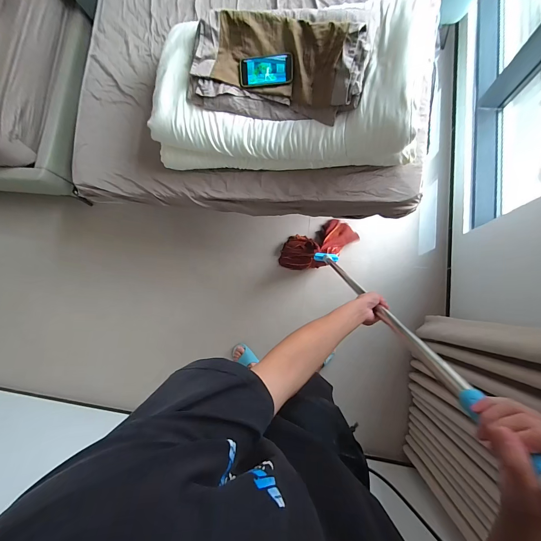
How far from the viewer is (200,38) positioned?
87.1cm

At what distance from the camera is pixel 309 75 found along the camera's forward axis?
0.841 metres

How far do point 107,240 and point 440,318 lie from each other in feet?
6.562

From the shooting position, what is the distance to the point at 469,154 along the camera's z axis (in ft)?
4.269

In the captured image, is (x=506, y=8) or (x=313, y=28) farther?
(x=506, y=8)

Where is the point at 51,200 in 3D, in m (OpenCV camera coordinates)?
(-1.321, -0.425, 1.684)

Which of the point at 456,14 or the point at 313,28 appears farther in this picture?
the point at 456,14

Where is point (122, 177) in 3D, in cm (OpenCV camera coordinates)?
(-60.3, -37.8, 113.1)

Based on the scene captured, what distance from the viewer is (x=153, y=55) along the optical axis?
115.9 cm

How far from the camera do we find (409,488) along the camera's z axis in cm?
112.6

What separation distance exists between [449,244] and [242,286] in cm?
112.2

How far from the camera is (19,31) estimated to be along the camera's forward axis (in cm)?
137.8

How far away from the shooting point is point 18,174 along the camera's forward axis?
4.752ft

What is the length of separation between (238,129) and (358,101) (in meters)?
0.381

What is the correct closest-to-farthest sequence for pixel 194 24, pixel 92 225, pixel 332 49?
1. pixel 332 49
2. pixel 194 24
3. pixel 92 225

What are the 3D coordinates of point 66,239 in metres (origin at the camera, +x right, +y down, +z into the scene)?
(-1.324, -0.199, 1.805)

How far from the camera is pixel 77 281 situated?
6.346 ft

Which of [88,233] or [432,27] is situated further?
[88,233]

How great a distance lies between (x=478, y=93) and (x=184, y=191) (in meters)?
1.416

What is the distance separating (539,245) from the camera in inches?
36.42

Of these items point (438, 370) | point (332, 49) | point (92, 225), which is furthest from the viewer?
point (92, 225)

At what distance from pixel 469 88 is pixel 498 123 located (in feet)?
0.760

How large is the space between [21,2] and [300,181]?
172.1 cm
